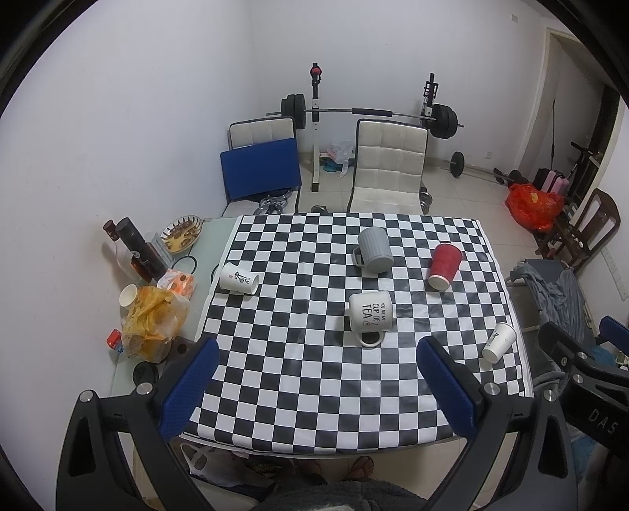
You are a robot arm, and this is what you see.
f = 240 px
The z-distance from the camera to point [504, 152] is 2.0 metres.
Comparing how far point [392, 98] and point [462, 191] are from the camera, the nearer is point [392, 98].
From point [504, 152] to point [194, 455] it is 3.8 metres.
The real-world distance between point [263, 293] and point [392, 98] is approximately 2.2 metres.
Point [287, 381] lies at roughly 0.5 metres from the camera.
